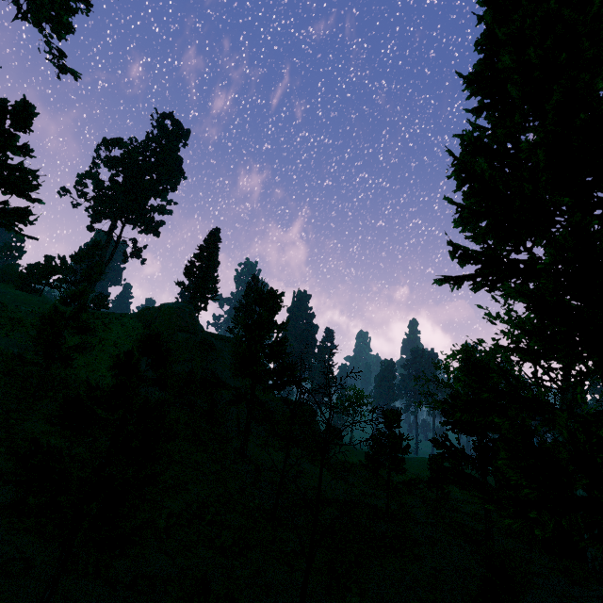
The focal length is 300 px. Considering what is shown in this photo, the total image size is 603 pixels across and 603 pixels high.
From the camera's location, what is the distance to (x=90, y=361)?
26.7 metres

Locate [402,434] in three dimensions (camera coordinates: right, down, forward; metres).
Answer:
(6.10, 8.04, 18.17)

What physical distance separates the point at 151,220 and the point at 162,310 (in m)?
26.5

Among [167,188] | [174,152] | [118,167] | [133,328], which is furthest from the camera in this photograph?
[167,188]

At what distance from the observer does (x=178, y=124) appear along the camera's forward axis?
196 feet

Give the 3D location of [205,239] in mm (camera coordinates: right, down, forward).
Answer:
(-14501, -9358, 45719)

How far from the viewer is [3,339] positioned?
24.0 metres

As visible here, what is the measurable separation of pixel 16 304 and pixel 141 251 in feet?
81.5

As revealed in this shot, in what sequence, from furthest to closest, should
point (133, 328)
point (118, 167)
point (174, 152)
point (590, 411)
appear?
point (174, 152) → point (118, 167) → point (133, 328) → point (590, 411)

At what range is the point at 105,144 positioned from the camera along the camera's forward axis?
46438 millimetres

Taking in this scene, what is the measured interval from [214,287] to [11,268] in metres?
42.3

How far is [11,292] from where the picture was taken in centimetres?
3269

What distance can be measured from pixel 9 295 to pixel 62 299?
2308 cm

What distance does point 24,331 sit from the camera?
48.9ft

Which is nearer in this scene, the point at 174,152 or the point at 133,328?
the point at 133,328

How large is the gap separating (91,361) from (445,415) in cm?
2827

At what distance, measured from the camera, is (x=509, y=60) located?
28.6 ft

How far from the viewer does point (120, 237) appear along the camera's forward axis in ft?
168

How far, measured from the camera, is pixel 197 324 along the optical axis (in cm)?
3312

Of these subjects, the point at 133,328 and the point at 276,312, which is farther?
the point at 133,328

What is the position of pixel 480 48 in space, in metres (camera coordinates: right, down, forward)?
(7.04, -9.92, 11.82)

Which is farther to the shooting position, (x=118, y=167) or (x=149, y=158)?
(x=149, y=158)

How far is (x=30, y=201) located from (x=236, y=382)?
2349 centimetres
